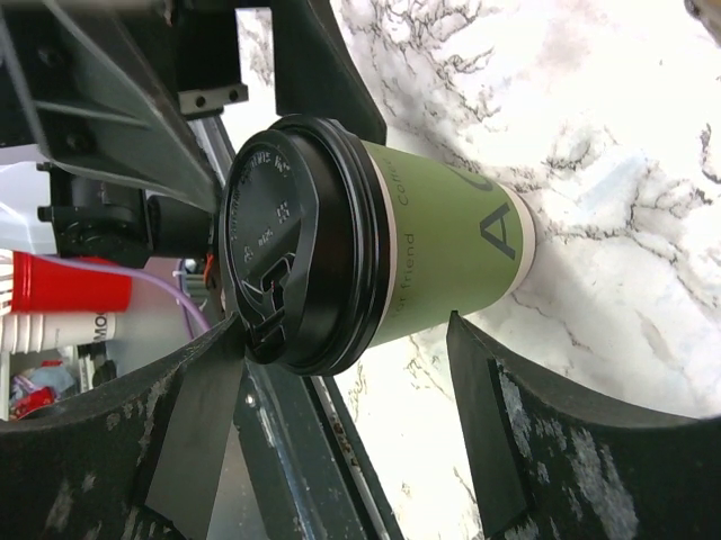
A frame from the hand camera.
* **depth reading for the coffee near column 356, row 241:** 4.7 inches
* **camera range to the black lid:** 4.6 inches
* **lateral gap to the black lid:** left: 0.4 inches
